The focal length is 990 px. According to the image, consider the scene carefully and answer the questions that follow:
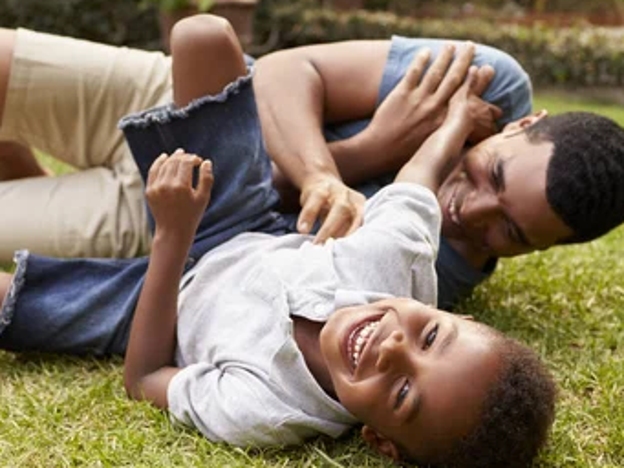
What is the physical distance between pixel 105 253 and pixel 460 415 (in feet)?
4.89

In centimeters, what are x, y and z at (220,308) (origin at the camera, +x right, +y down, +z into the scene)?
(-20, 17, 221)

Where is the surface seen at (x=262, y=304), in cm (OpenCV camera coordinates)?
(-11, 15, 216)

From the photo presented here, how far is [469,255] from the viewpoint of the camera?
2633 millimetres

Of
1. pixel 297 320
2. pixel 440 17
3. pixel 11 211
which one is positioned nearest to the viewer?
pixel 297 320

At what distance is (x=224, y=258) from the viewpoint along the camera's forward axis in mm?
2328

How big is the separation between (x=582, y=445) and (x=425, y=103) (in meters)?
1.06

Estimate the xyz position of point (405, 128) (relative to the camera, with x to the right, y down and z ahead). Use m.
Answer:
(0.25, -0.28, 2.68)

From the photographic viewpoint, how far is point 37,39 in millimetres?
2894

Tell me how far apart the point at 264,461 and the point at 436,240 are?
67 centimetres

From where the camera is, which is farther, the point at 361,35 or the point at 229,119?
the point at 361,35

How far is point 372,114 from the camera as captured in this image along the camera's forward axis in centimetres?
286

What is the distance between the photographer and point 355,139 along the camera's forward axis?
2.74m

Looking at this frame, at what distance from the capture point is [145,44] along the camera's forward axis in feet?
26.9

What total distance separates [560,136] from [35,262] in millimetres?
1317

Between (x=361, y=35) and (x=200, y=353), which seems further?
(x=361, y=35)

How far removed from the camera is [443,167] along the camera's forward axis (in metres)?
2.52

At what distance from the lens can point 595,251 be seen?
3.38 meters

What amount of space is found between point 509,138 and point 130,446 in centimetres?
126

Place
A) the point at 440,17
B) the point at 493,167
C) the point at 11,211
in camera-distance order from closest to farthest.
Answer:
the point at 493,167, the point at 11,211, the point at 440,17

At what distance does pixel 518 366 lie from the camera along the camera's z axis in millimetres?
1778

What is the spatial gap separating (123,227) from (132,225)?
0.03m

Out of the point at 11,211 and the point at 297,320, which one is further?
the point at 11,211
